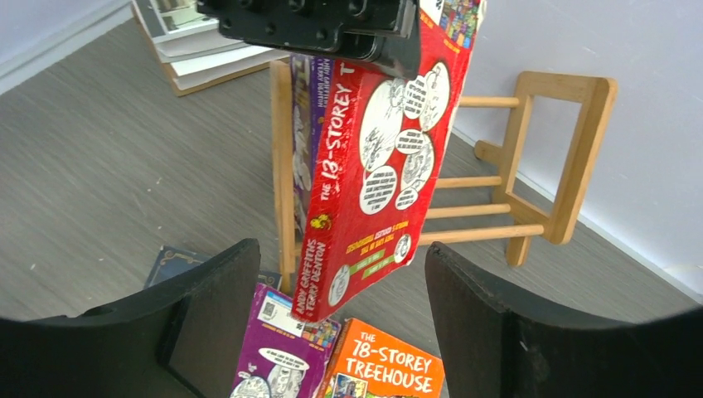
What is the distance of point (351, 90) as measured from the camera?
156mm

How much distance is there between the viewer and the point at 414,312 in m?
0.486

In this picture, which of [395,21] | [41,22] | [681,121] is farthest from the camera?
[41,22]

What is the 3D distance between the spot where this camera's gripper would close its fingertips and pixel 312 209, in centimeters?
3.1

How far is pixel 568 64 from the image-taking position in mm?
464

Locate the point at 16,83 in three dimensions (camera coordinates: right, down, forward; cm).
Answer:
(-46.3, -16.8, 49.7)

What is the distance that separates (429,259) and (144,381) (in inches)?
4.01

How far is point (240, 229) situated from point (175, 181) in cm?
11.3

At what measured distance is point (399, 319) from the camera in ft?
1.568

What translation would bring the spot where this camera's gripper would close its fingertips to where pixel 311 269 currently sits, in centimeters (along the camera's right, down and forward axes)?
(-1.5, 1.4, 2.7)

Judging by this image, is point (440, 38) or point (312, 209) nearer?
point (312, 209)

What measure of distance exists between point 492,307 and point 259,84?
0.569 meters

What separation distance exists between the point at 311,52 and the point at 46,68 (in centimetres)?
59.7

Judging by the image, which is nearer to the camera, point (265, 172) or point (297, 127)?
point (297, 127)

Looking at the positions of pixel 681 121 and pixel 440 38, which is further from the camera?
pixel 681 121

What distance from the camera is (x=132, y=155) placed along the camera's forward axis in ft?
1.603

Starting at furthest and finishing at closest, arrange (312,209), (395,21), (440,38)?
(440,38) → (312,209) → (395,21)

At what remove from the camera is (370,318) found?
471mm

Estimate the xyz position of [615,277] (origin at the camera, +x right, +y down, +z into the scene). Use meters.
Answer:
(0.436, 0.120, 0.577)

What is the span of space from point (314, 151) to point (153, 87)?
0.360 meters

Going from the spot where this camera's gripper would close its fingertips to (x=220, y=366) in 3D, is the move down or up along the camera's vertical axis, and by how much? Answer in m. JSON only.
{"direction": "down", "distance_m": 0.031}

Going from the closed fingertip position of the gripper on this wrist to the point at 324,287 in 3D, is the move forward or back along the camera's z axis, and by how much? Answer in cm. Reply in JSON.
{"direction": "forward", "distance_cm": 2.9}

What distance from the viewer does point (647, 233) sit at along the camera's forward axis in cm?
58.4

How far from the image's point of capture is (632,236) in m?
0.602

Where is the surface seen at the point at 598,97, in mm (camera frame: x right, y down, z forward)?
(272, -115, 384)

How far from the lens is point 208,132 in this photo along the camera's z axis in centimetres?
52.6

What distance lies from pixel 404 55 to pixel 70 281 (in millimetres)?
463
